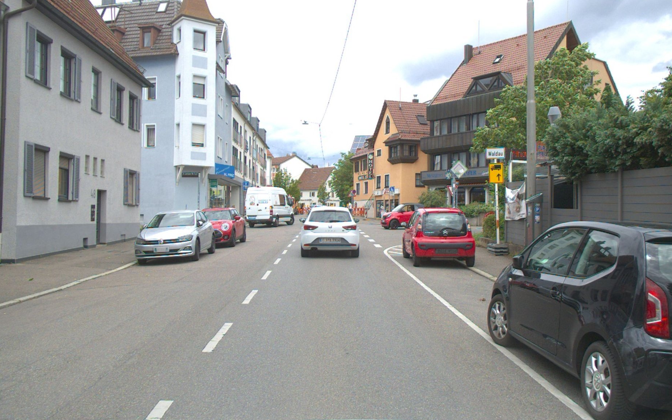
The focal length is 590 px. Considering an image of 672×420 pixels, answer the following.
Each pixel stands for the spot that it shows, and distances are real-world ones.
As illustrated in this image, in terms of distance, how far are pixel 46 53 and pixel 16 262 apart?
19.3 feet

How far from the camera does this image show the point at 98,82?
21.4 meters

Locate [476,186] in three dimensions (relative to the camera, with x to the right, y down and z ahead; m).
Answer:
(11.33, -1.81, 47.28)

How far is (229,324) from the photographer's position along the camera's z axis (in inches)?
298

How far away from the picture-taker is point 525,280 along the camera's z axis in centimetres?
610

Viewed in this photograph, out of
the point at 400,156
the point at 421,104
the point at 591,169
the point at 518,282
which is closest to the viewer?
the point at 518,282

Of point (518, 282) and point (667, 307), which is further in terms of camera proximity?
point (518, 282)

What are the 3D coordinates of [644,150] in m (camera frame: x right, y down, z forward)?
(5.55, -1.02, 10.48)

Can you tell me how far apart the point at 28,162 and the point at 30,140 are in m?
0.62

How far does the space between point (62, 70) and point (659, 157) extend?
1660 cm

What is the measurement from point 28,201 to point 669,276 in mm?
16141

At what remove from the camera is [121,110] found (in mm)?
23870

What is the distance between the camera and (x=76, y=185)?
19.2 meters

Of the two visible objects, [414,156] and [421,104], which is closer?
[414,156]

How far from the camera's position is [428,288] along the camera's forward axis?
11.1 metres

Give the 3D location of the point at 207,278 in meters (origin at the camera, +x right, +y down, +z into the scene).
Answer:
(-2.73, 1.39, 12.53)

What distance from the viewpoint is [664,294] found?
4.09 metres

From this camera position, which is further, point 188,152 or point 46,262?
point 188,152

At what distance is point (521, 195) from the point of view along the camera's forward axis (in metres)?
17.2

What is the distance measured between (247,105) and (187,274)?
6118cm

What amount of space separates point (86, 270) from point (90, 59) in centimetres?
863

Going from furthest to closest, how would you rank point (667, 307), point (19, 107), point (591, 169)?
point (19, 107)
point (591, 169)
point (667, 307)

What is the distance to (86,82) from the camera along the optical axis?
20.0 metres
